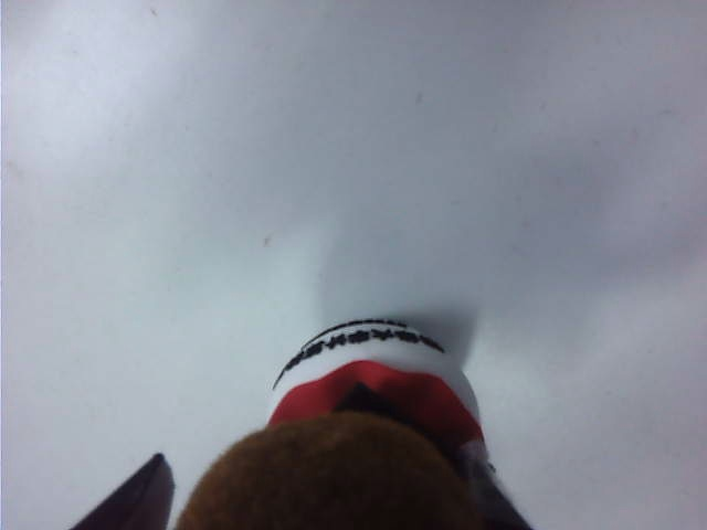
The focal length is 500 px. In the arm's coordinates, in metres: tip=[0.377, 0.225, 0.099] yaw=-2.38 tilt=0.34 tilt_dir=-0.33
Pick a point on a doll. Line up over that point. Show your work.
Doll: at (376, 377)
Spot straight below the gripper: (334, 409)
Gap right in the image ≈ 0.009 m
Gap up in the image ≈ 0.005 m
Image right, in the arm's axes = (cos(yaw), sin(yaw)) = (cos(-2.38), sin(-2.38)) = (-0.724, -0.690)
Image up, in the arm's axes = (-sin(yaw), cos(yaw)) = (0.690, -0.724)
Move = gap right * image right + gap up * image up = 0.009 * (-0.724, -0.690) + 0.005 * (0.690, -0.724) = (-0.003, -0.010) m
Goal = tip + move = (0.377, 0.225) + (-0.003, -0.010) = (0.374, 0.215) m
Distance to move = sqrt((-0.003)^2 + (-0.010)^2) = 0.010 m
Lined up already (within 0.02 m)? 0.010 < 0.02, so yes
